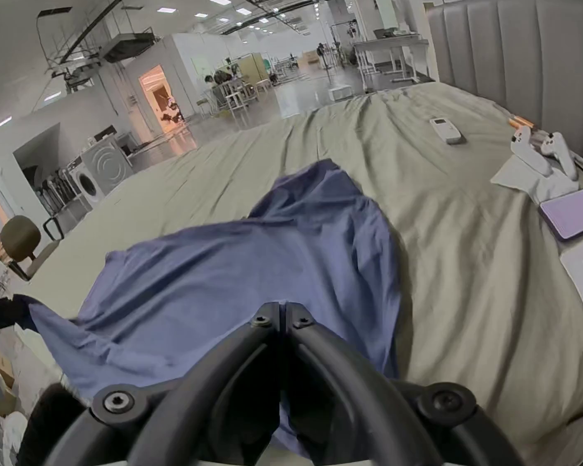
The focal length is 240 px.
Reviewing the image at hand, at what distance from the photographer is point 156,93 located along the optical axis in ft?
19.438

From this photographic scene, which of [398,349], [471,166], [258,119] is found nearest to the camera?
[398,349]

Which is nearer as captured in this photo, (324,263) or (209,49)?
(324,263)

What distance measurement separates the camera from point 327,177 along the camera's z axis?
42.7cm

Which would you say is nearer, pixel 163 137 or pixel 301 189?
pixel 301 189

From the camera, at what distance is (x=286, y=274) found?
0.322m

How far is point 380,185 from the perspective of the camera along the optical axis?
39.7 centimetres

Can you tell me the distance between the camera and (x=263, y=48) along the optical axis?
5800 millimetres

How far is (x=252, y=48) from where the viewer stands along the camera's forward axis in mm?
5790

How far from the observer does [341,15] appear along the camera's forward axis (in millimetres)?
4841

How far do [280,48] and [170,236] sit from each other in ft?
25.576

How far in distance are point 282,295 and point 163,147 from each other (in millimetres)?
5828

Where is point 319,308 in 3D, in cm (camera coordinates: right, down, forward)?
(3.2, 8.7, 26.0)

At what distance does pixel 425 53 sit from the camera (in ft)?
7.164

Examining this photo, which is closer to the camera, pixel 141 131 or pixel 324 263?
pixel 324 263

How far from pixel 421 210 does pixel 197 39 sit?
874.8cm

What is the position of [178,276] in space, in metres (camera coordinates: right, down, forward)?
(-0.199, 0.080, 0.382)

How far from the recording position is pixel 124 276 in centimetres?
42.6

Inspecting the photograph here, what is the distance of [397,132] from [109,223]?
3.338 feet

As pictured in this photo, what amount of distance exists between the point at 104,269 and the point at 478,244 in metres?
0.764

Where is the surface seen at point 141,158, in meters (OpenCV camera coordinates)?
(-3.824, -1.796, 4.963)

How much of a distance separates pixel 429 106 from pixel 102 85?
30.037 ft

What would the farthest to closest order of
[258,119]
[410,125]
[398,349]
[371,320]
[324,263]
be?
[258,119]
[410,125]
[324,263]
[371,320]
[398,349]
